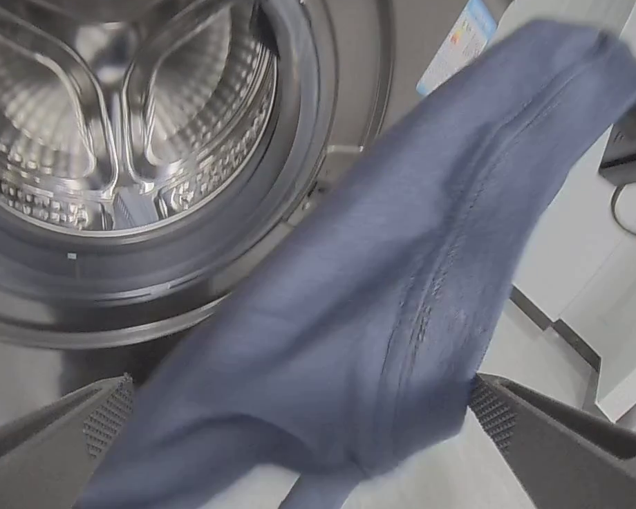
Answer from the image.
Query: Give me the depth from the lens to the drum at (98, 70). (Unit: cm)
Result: 38.8 centimetres
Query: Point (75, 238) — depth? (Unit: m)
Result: 0.316 metres
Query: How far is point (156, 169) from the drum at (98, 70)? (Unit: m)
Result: 0.195 metres
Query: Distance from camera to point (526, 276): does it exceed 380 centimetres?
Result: no
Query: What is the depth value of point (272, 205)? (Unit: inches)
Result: 13.1 inches
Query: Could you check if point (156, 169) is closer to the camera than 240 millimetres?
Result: no
